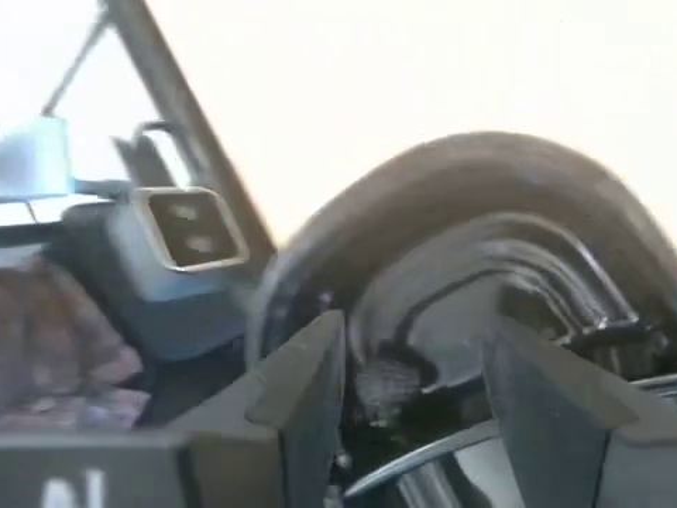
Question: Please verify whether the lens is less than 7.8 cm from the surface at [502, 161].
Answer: No

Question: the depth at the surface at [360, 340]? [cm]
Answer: It's roughly 19.1 cm from the lens.

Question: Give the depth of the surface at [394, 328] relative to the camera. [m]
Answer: It's roughly 0.189 m from the lens.

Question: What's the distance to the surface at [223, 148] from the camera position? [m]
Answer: The depth is 0.258 m.

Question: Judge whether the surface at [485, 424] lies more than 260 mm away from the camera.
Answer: No

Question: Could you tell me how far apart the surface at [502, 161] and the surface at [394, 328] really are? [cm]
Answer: Approximately 8.5 cm.

